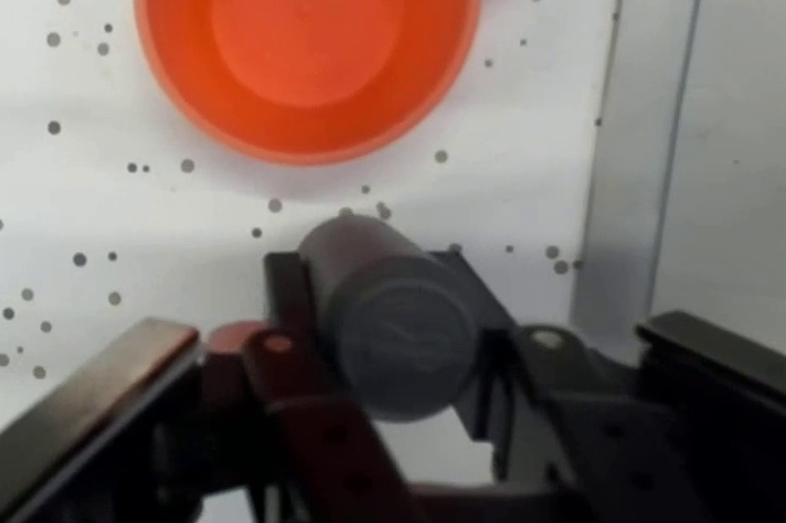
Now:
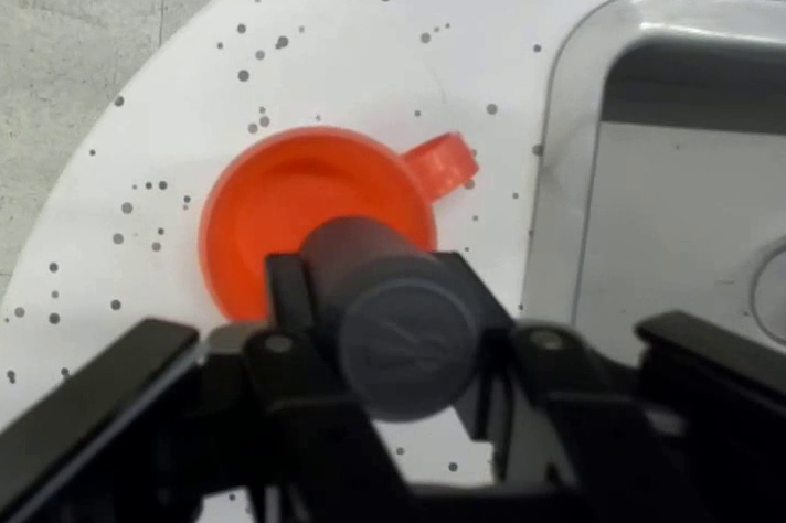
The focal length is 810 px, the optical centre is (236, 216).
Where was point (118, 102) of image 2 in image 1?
out of view
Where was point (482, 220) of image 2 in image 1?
[547, 0]
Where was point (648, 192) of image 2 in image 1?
[775, 0]
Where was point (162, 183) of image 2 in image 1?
out of view
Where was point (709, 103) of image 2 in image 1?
out of view
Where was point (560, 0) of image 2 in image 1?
out of view
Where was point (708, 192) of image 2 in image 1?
out of view
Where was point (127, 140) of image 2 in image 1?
out of view
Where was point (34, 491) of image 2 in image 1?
on the gripper
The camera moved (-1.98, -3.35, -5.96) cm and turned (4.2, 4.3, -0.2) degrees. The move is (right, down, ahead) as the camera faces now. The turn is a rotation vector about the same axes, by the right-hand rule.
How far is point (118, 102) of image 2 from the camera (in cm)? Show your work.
Same point in image 1: out of view, so can't triangulate
Depth by eye ≈ 23.9 cm
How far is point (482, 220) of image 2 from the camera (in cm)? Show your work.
Same point in image 1: (547, 0)
Lens distortion: small
Without the rotation = (547, 0) rotated by (-4.2, -4.3, 0.2) degrees = (475, 68)
Shift in y = 68 − 220 = -152 px
Pixels from centre = 68 − 216 = -148 px
Depth = (focal length × move down − pixels from centre × move ahead) / shift = (810 × (-3.35) − (-148) × (-5.96)) / (-152) = (-2713.5 − 882.08) / (-152) = -3595.58 / (-152) = 23.7 cm
